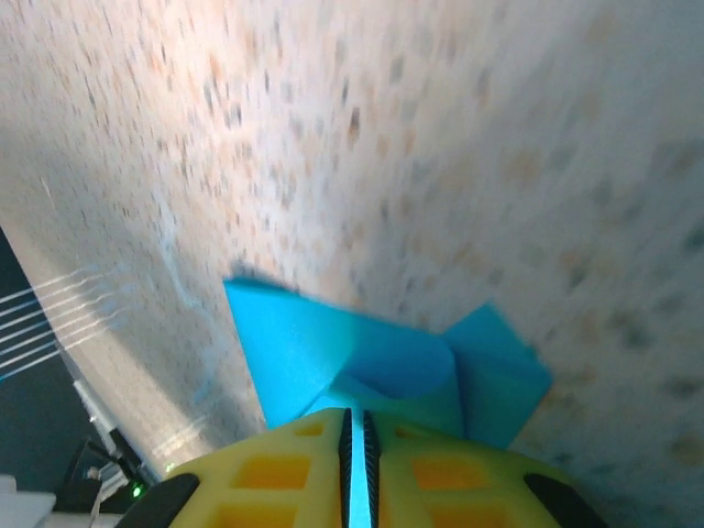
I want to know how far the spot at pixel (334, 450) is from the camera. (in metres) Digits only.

0.070

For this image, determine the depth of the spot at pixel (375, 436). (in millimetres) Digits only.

77

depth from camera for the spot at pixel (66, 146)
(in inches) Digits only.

6.9

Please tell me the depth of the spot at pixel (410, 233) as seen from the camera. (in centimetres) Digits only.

6.5

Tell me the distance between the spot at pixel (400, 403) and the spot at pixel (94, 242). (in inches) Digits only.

7.6

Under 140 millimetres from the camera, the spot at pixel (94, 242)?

no

